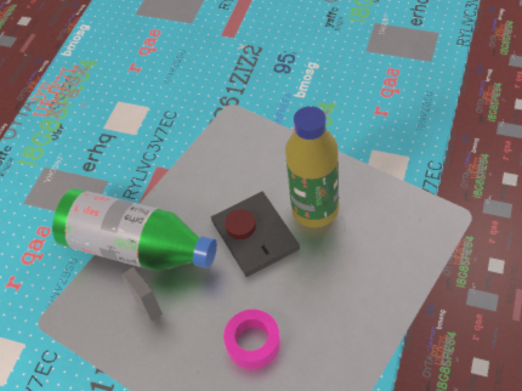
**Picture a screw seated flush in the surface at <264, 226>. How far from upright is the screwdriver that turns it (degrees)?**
0 degrees

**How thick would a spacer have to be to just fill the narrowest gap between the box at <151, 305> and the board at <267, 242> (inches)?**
3.6 inches

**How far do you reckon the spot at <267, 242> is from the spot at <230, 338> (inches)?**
4.5 inches

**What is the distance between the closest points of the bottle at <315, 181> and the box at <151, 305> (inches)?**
6.7 inches

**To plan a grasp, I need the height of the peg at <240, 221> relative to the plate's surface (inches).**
0.4 inches

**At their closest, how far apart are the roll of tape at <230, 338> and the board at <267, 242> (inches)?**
1.8 inches

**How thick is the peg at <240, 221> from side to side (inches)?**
1.3 inches

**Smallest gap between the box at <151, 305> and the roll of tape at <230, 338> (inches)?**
2.8 inches

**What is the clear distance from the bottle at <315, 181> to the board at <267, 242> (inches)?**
0.6 inches

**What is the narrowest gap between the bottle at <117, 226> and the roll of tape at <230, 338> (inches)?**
2.2 inches

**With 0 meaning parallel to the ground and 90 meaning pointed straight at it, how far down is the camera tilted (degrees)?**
55 degrees

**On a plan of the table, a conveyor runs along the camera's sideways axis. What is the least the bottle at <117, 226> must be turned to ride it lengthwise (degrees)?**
19 degrees

